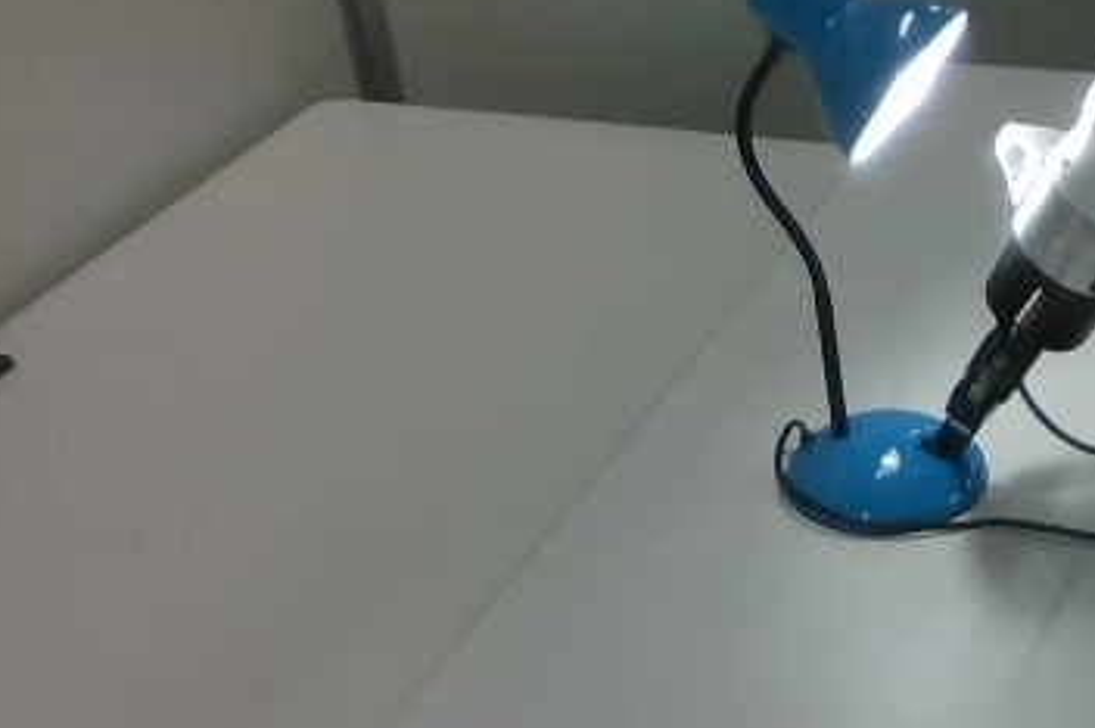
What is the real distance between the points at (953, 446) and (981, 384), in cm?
9.1
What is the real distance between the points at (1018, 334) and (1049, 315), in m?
0.03
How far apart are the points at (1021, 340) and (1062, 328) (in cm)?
2.7
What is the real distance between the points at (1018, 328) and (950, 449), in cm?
13.1
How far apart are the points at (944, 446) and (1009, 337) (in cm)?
12.2
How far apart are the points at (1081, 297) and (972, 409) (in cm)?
9.8
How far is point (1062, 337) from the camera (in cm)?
116.4
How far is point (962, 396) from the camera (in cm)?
118.2
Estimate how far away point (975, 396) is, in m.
1.18
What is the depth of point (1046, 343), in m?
1.17
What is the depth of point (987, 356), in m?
1.18
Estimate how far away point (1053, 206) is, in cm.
110.5
